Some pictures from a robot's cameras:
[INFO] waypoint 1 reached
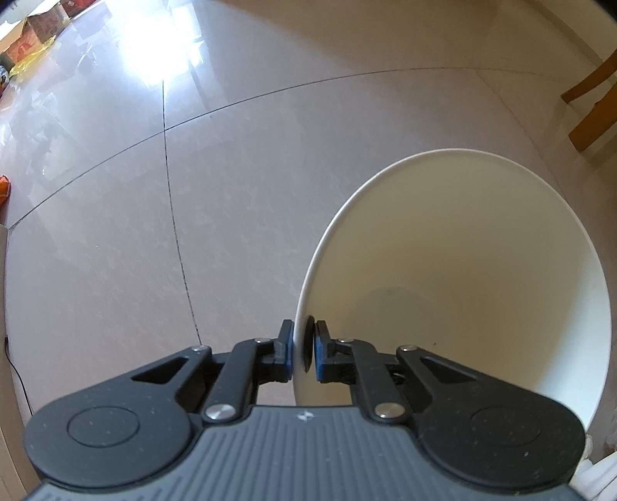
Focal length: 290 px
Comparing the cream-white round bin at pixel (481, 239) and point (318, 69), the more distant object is point (318, 69).
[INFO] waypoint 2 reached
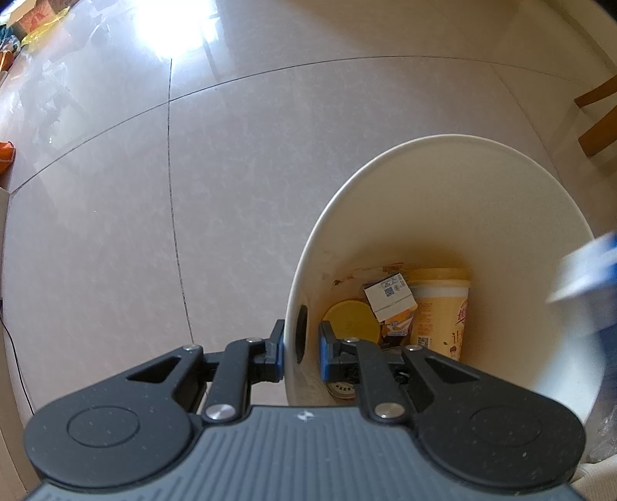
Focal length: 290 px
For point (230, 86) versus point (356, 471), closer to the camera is point (356, 471).
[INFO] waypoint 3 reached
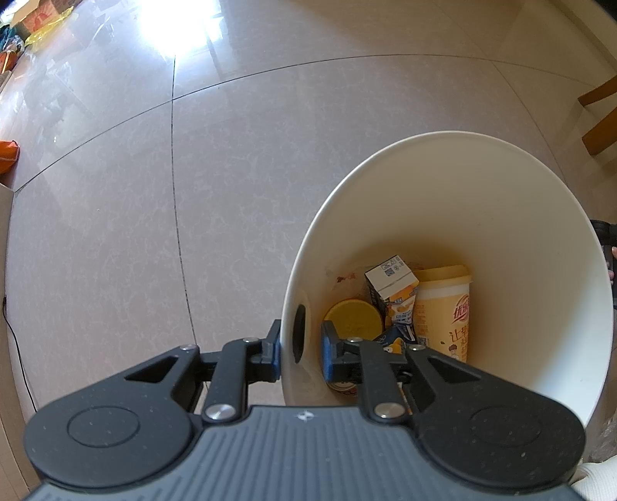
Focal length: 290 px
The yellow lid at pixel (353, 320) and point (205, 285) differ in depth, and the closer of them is the yellow lid at pixel (353, 320).
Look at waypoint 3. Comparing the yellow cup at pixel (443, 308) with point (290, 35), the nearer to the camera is the yellow cup at pixel (443, 308).
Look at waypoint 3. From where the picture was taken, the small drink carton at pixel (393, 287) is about 0.264 metres away.
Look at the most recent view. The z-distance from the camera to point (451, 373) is 0.080 metres.
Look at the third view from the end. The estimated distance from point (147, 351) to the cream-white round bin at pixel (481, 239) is 0.442 metres.
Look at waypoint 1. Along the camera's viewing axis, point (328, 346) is 0.107 metres out.
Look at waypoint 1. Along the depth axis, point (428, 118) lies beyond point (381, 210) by 0.274 metres.
